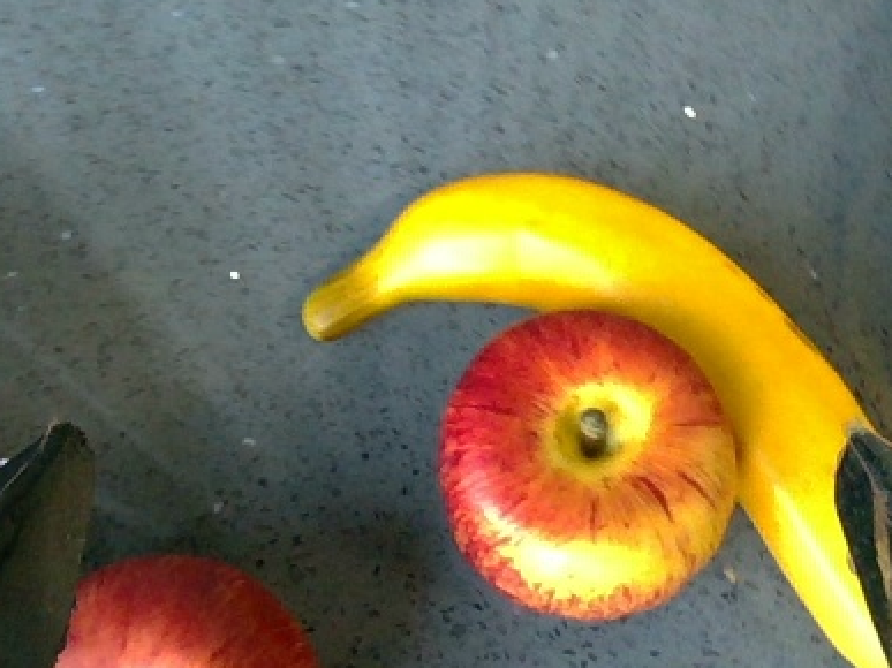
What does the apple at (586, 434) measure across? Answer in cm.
Around 6.5cm

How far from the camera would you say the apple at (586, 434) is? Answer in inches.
Around 8.0in

